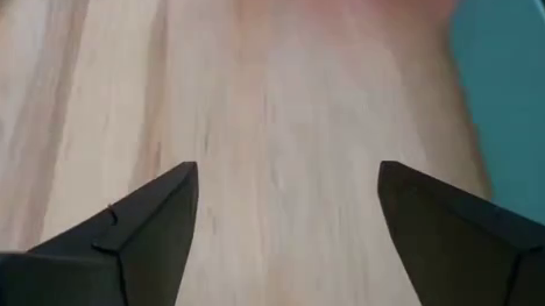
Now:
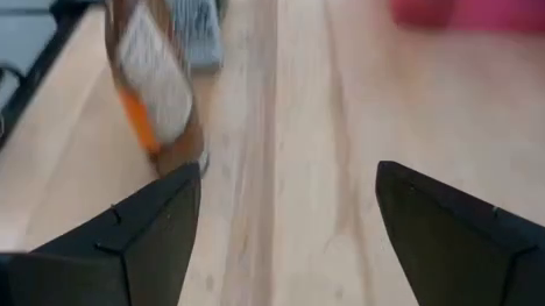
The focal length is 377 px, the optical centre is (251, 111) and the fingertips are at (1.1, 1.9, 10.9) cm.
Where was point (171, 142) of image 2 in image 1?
out of view
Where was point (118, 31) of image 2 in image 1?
out of view
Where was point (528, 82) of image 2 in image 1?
[371, 31]
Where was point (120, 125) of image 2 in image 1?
out of view
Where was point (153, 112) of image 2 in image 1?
out of view
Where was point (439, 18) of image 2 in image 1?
out of view
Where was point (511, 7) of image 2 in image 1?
out of view
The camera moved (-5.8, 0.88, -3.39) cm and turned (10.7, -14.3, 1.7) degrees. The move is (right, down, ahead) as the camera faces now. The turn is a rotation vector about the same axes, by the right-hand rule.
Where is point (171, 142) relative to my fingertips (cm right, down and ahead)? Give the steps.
Same point in image 1: out of view, so can't triangulate
Depth by eye ~ 19.4 cm
Right of the camera = (x - centre x) * depth / focal length = (171 - 251) * 19.4 / 377 = -4.1 cm
Down from the camera = (y - centre y) * depth / focal length = (142 - 111) * 19.4 / 377 = 1.6 cm
From the fingertips = (right, down, depth) - fingertips = (-4.1, 1.6, 19.4) - (1.1, 1.9, 10.9) = (-5.2, -0.3, 8.5) cm
Between the fingers? no
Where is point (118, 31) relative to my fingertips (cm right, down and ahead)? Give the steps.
Same point in image 1: out of view, so can't triangulate
Depth by eye ~ 14.5 cm
Right of the camera = (x - centre x) * depth / focal length = (118 - 251) * 14.5 / 377 = -5.1 cm
Down from the camera = (y - centre y) * depth / focal length = (31 - 111) * 14.5 / 377 = -3.1 cm
From the fingertips = (right, down, depth) - fingertips = (-5.1, -3.1, 14.5) - (1.1, 1.9, 10.9) = (-6.2, -5.0, 3.6) cm
Between the fingers? no
